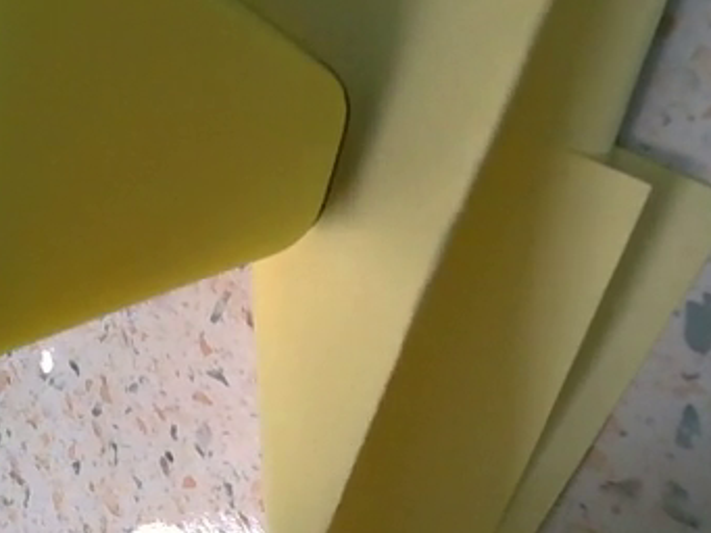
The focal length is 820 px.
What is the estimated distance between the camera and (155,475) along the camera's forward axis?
0.390ft

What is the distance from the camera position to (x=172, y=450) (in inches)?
4.57

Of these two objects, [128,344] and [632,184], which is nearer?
[632,184]

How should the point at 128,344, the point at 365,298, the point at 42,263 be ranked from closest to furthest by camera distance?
the point at 42,263 → the point at 365,298 → the point at 128,344

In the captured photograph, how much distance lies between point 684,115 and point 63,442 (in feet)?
0.344

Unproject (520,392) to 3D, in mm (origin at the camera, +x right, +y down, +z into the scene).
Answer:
(16, 12, 80)

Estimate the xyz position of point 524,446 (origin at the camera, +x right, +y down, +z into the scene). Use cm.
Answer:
(1.7, 1.8, 8.1)

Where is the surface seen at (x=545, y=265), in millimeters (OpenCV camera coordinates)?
(17, 0, 76)

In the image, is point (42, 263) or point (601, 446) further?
point (601, 446)

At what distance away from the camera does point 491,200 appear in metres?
0.074

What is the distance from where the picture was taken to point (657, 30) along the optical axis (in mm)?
76

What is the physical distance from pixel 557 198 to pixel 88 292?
4.1cm

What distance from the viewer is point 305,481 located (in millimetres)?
84

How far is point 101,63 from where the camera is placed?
0.052 metres

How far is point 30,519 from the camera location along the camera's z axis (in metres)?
0.140

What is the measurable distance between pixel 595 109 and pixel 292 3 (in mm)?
30

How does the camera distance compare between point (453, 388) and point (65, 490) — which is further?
point (65, 490)

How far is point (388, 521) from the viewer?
85mm

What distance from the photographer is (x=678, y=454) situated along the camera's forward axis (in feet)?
0.251

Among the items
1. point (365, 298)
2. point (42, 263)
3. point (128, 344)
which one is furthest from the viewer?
point (128, 344)

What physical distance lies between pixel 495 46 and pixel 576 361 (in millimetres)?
30
